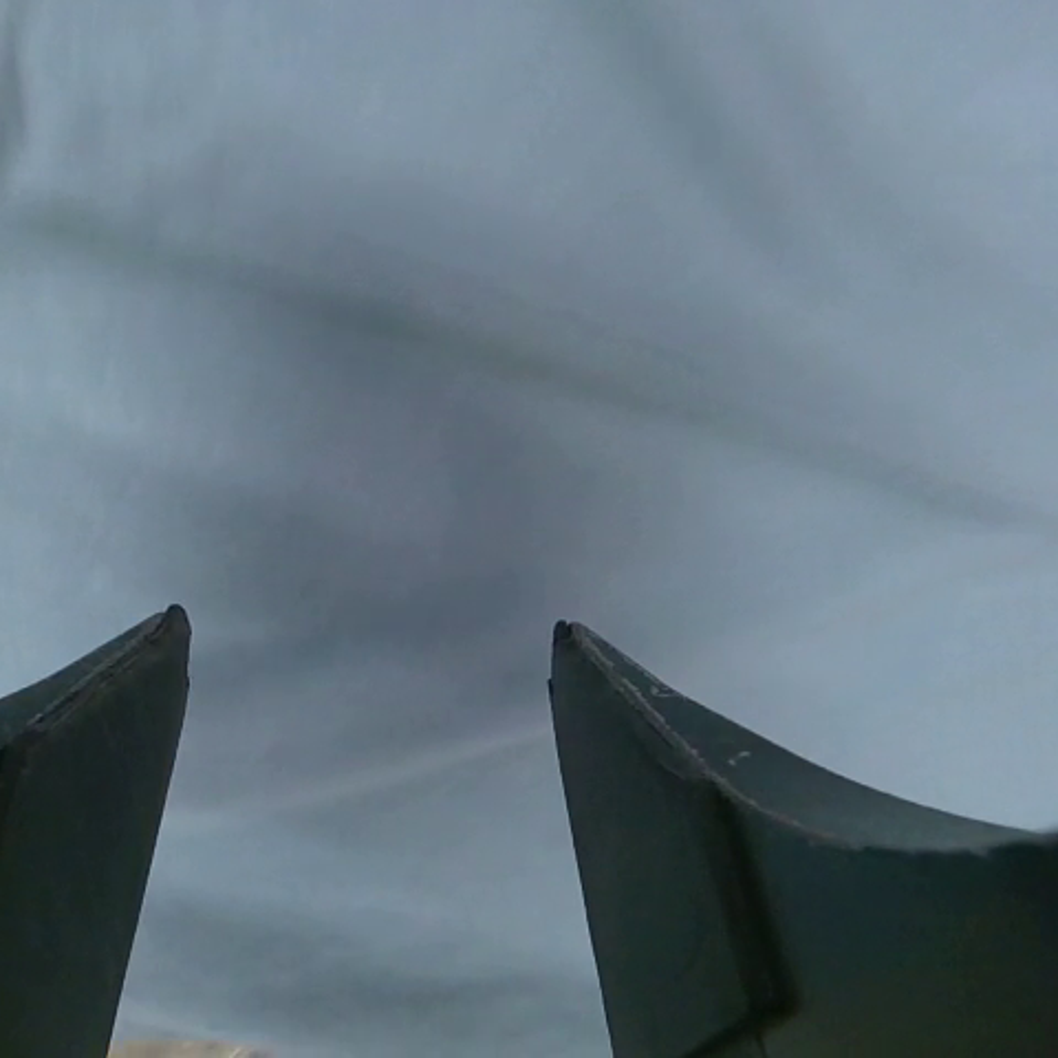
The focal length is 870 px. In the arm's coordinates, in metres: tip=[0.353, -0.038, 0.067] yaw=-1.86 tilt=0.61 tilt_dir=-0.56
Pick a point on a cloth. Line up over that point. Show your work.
Cloth: at (389, 336)
Going straight down, the gripper lands at: (335, 541)
Offset right in the picture ≈ 0.013 m
Offset up in the picture ≈ 0.047 m
Picture right, in the arm's axes = (cos(yaw), sin(yaw)) = (cos(-1.86), sin(-1.86)) = (-0.285, -0.958)
Picture up, in the arm's axes = (-sin(yaw), cos(yaw)) = (0.958, -0.285)
Move = offset right × picture right + offset up × picture up = 0.013 × (-0.285, -0.958) + 0.047 × (0.958, -0.285) = (0.041, -0.026) m
New position = tip + move = (0.353, -0.038) + (0.041, -0.026) = (0.394, -0.064) m
Distance to move = √(0.041² + (-0.026)²) = 0.049 m
Already lined up (within 0.02 m)? 0.049 ≥ 0.02, so no
